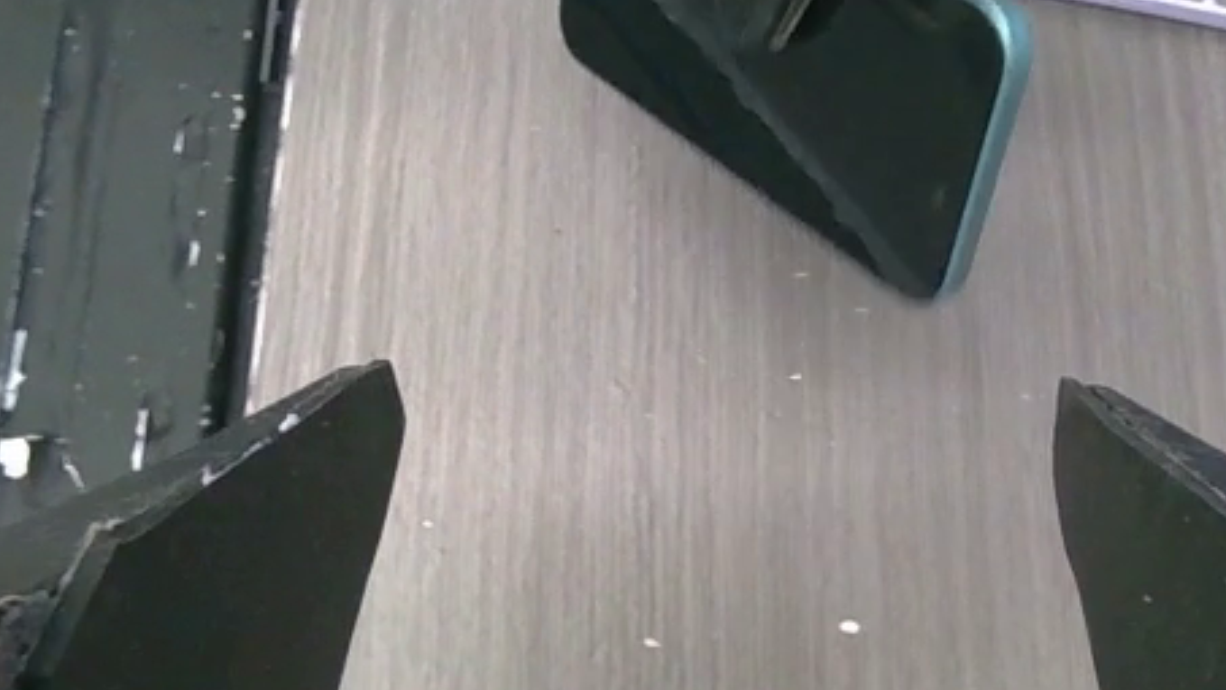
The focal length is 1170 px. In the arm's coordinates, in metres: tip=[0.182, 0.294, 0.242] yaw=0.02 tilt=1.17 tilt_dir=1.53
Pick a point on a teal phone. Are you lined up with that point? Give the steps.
Teal phone: pixel (859, 123)
Where the gripper would land, going straight down: (633, 527)
Offset right in the image ≈ 0.037 m
Offset up in the image ≈ 0.072 m
Image right, in the arm's axes = (cos(yaw), sin(yaw)) = (cos(0.02), sin(0.02)) = (1.000, 0.020)
Image up, in the arm's axes = (-sin(yaw), cos(yaw)) = (-0.020, 1.000)
Move = offset right * image right + offset up * image up = 0.037 * (1.000, 0.020) + 0.072 * (-0.020, 1.000) = (0.036, 0.073) m
Target = tip + move = (0.182, 0.294) + (0.036, 0.073) = (0.218, 0.367) m
Distance to move = sqrt(0.036^2 + 0.073^2) = 0.081 m
Lined up (within 0.02 m)? 0.081 >= 0.02, so no
